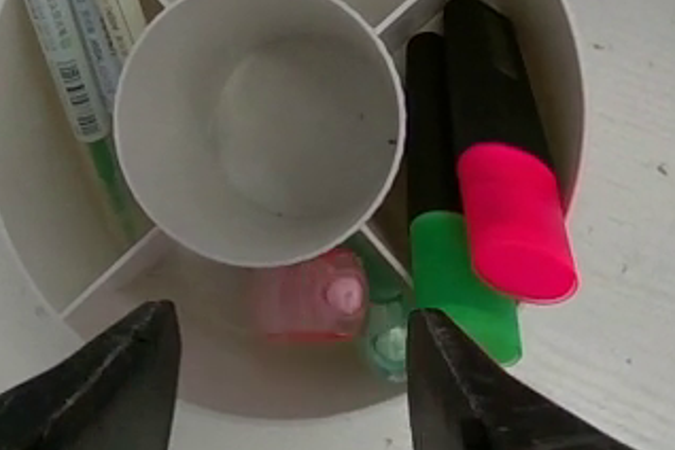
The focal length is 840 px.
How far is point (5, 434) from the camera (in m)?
0.087
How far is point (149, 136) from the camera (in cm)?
19.6
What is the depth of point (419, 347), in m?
0.129
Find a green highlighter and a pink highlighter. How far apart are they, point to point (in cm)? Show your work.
Green highlighter: at (451, 287), depth ≈ 18.6 cm
Pink highlighter: at (508, 179), depth ≈ 18.8 cm
Difference in the image plane ≈ 2.8 cm
Depth difference = 18.8 − 18.6 = 0.2 cm
Distance = √(difference in the image plane² + depth difference²) = √(2.8² + 0.2²) = 2.8 cm
